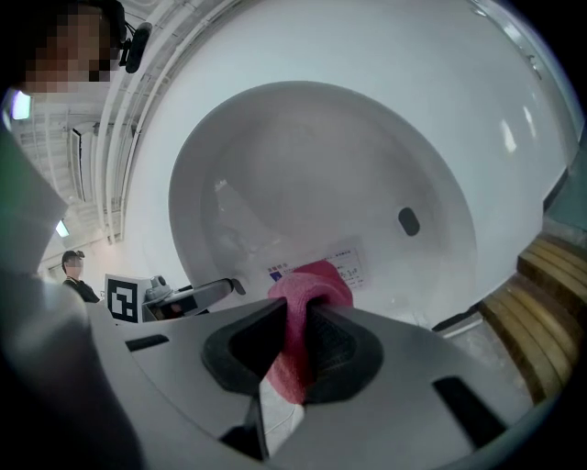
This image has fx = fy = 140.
the cloth near <301, 318> camera distance (centimeters) = 9.3
which farther point <301, 282> vs point <327, 352> = point <301, 282>
est. distance point <284, 342> to the cloth near <301, 318> (centimeters) = 2.6
point <377, 346> observed depth (centimeters) = 4.3
point <293, 281> depth value (centimeters) = 10.8
distance from camera to point <284, 342> (centimeters) = 9.1
